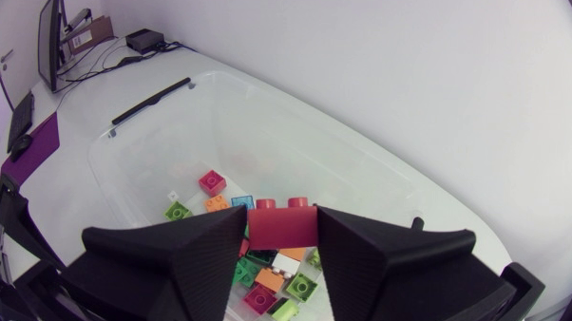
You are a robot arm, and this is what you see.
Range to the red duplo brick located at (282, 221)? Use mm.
I'd estimate 117 millimeters.

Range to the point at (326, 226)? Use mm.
I'd estimate 103 millimeters.

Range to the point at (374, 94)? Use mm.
I'd estimate 419 millimeters.

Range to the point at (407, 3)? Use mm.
I'd estimate 262 millimeters.

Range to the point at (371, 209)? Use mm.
I'd estimate 210 millimeters.

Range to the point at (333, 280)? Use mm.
I'd estimate 90 millimeters.

